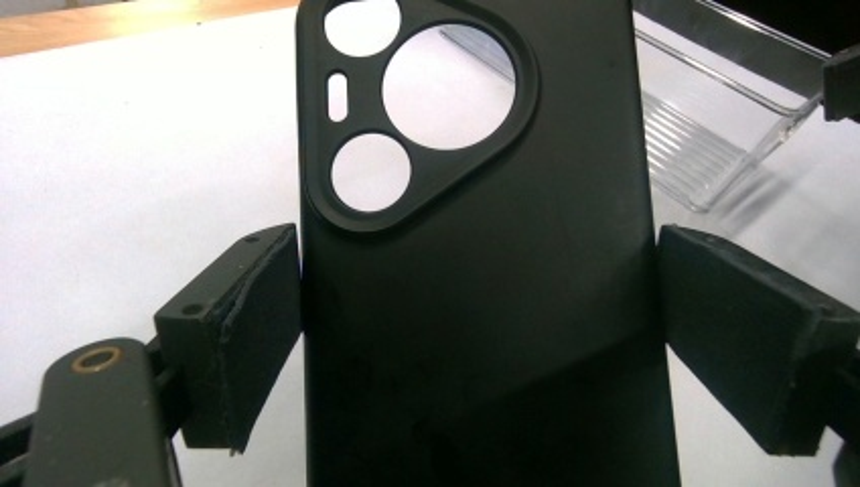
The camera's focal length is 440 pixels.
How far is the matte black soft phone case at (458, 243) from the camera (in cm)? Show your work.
Real size: about 6.6 cm
Opposite edges: (303, 247), (652, 239)
Apparent size = sqrt((652 - 303)^2 + (247 - 239)^2) = 349 px
Depth = focal length * real size / apparent size = 440 * 6.6 / 349 = 8.3 cm
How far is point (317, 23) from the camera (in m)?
0.09
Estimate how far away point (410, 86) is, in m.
0.31
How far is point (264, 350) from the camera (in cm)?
7.3
